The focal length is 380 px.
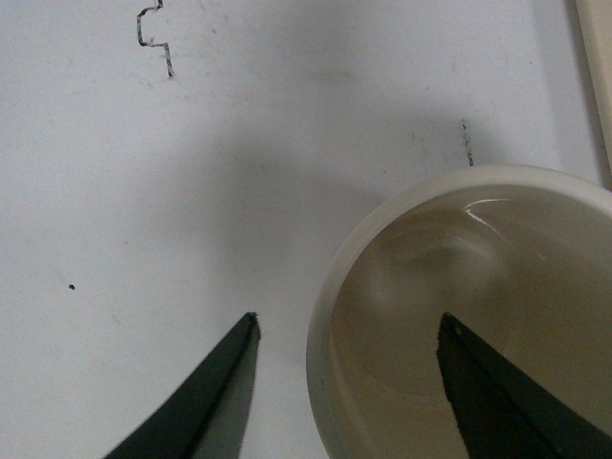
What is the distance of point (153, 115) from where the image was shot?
7.25 inches

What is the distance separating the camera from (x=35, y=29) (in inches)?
7.57

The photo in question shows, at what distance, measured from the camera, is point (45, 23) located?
0.192 m

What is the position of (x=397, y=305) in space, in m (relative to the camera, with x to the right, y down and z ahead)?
(0.040, 0.030, 0.165)

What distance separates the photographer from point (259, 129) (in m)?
0.181

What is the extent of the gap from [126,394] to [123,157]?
0.111 meters

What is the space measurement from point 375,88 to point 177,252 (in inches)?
4.75

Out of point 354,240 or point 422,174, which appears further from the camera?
point 422,174

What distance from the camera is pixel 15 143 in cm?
18.7

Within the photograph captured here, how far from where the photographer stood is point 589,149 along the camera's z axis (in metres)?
0.172

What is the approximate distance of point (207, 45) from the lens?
0.612 ft

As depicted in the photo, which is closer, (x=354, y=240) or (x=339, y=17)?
(x=354, y=240)

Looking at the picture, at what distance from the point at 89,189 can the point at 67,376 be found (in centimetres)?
8.8

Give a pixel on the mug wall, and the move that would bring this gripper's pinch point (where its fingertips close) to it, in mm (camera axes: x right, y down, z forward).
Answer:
(324, 316), offset (-4, -1, -8)

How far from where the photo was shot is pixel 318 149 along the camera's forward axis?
17.8 centimetres

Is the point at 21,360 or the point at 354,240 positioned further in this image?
the point at 21,360

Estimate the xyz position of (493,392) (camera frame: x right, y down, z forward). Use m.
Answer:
(0.037, 0.031, 0.075)

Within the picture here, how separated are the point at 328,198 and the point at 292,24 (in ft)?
0.290
